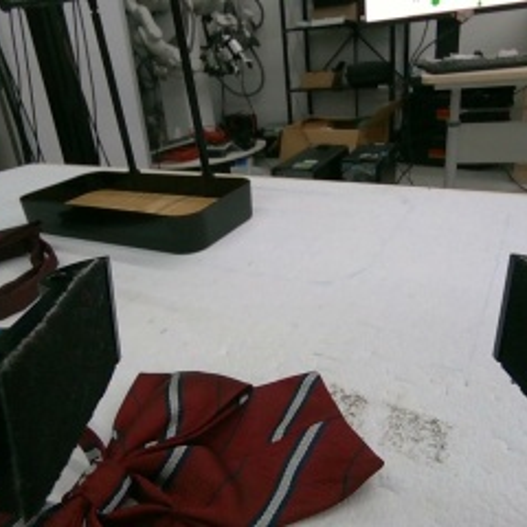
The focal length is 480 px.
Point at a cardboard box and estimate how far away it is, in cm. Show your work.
Position in the image: (317, 130)
Edge pixels: (281, 143), (389, 123)
Apparent size = sqrt((389 - 281)^2 + (143 - 123)^2) = 110 px
True size: about 62.8 cm
Depth = focal length * true size / apparent size = 480 * 62.8 / 110 = 274.0 cm
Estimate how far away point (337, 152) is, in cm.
184.0
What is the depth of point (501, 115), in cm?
238.9
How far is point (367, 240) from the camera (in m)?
0.34
